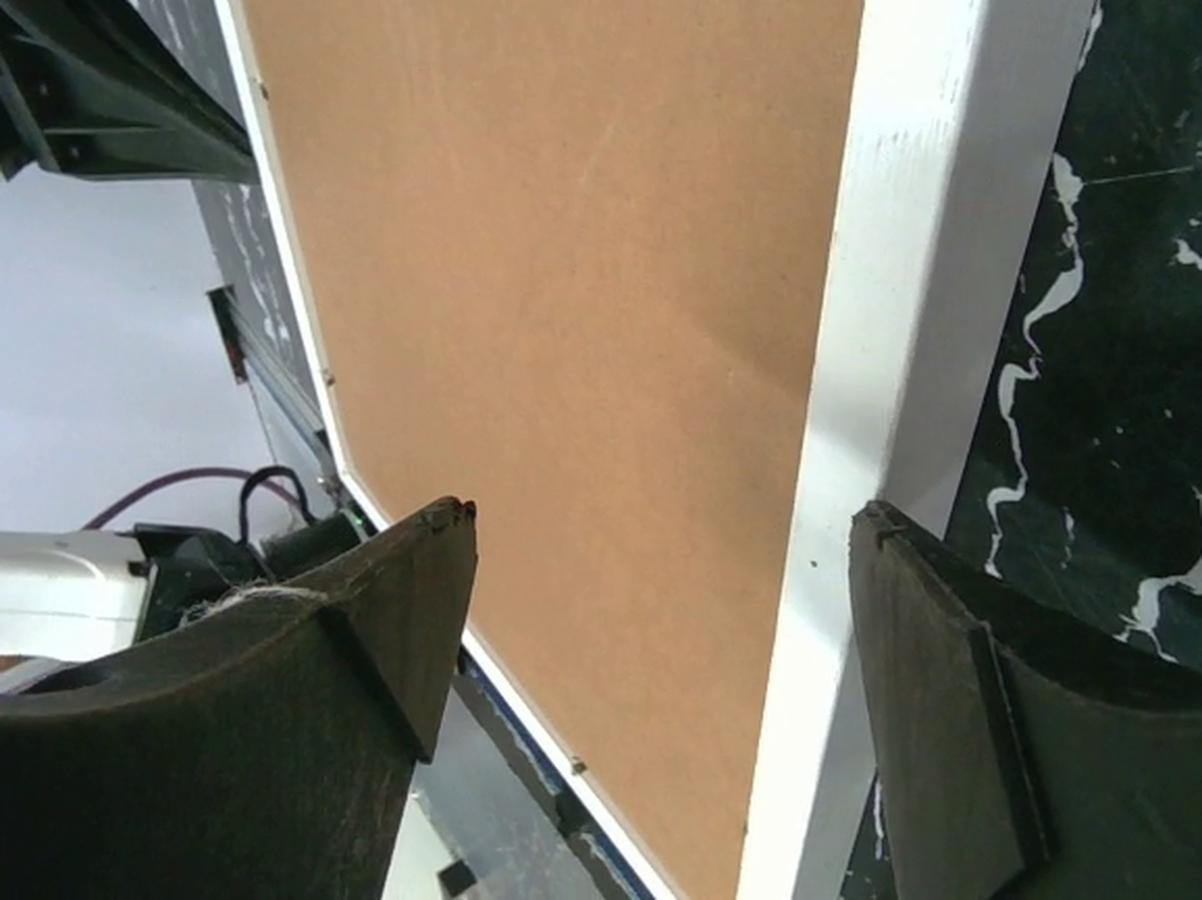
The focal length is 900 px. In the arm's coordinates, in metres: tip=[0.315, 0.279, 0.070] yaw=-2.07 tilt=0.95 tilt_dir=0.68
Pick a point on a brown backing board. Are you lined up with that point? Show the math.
Brown backing board: pixel (556, 73)
Spot straight below the gripper: (791, 452)
Offset right in the image ≈ -0.082 m
Offset up in the image ≈ 0.053 m
Image right, in the arm's axes = (cos(yaw), sin(yaw)) = (cos(-2.07), sin(-2.07)) = (-0.479, -0.878)
Image up, in the arm's axes = (-sin(yaw), cos(yaw)) = (0.878, -0.479)
Move = offset right × image right + offset up × image up = -0.082 × (-0.479, -0.878) + 0.053 × (0.878, -0.479) = (0.086, 0.047) m
Goal = tip + move = (0.315, 0.279) + (0.086, 0.047) = (0.401, 0.326) m
Length of the move = √(0.086² + 0.047²) = 0.098 m
Lined up (within 0.02 m)? 0.098 ≥ 0.02, so no
